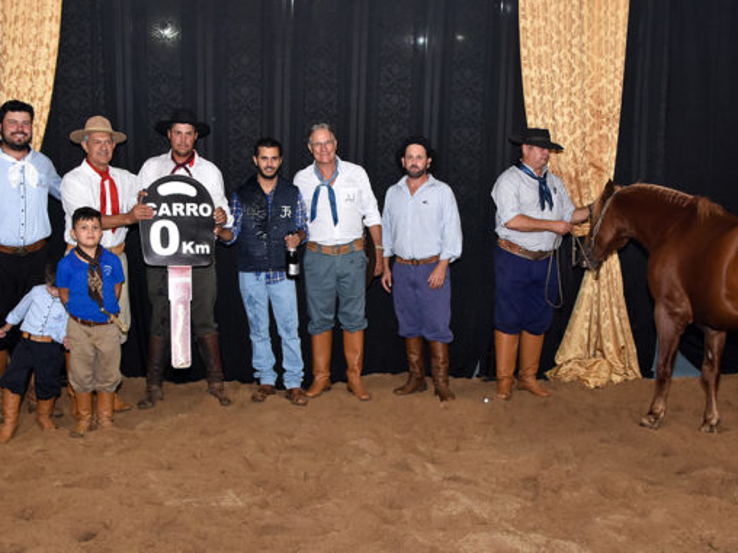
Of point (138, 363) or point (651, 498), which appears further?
point (138, 363)

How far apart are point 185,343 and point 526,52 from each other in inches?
121

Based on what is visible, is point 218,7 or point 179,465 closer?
point 179,465

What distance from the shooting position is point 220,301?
506 cm

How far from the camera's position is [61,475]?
3.42 metres

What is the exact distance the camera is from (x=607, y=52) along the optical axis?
5183mm

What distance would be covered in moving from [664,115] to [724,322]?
2.07 m

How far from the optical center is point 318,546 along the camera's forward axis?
2.79 m

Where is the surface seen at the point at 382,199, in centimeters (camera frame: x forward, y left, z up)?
(511, -10, 55)

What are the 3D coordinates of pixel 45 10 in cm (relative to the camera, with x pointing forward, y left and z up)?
(460, 208, 171)

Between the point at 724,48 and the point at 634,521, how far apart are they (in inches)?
155

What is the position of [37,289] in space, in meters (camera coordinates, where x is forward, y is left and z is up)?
(3.89, 1.80, -0.07)

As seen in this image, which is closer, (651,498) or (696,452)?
(651,498)

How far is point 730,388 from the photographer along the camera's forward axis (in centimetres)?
507

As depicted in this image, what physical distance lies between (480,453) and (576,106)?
8.87 feet

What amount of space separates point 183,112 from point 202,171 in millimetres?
373

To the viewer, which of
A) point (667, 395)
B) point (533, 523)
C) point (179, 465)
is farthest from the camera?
point (667, 395)

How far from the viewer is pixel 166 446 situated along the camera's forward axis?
3.83 metres

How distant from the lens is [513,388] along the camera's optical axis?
5006 millimetres

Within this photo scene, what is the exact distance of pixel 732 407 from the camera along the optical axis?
15.3 feet

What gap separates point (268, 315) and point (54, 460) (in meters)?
1.51

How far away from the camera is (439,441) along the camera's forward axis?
4.00 meters

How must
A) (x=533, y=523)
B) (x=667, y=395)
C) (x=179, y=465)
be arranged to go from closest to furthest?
1. (x=533, y=523)
2. (x=179, y=465)
3. (x=667, y=395)
